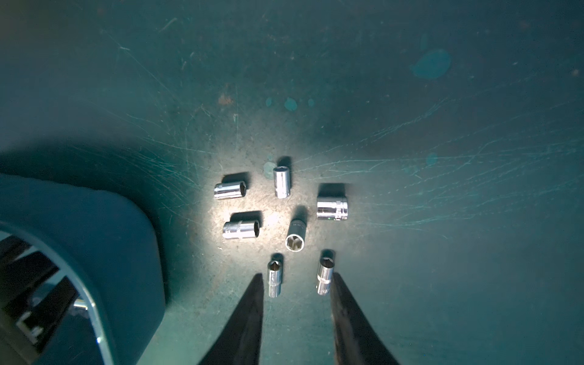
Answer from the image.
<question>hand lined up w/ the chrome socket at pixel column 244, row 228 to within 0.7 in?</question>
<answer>No</answer>
